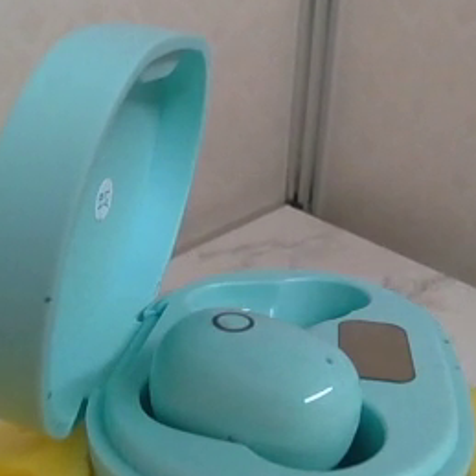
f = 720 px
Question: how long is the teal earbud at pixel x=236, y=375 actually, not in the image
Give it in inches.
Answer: 0.8 inches

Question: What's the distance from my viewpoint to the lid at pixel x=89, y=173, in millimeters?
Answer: 54 millimeters

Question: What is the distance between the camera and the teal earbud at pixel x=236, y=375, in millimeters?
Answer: 66 millimeters

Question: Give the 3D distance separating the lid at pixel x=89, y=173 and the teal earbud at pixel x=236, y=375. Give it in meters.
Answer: 0.024 meters

